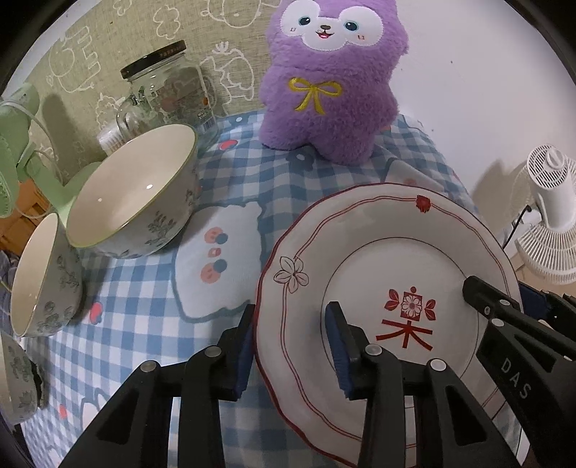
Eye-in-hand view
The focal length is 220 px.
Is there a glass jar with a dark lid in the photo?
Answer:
Yes, there is.
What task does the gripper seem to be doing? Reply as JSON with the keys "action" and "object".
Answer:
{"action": "grasping or placing", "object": "white plate"}
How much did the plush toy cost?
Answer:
Can't tell from the photo.
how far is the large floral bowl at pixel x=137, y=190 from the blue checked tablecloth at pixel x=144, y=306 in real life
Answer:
0.104 meters
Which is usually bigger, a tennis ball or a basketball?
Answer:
A basketball is bigger than a tennis ball.
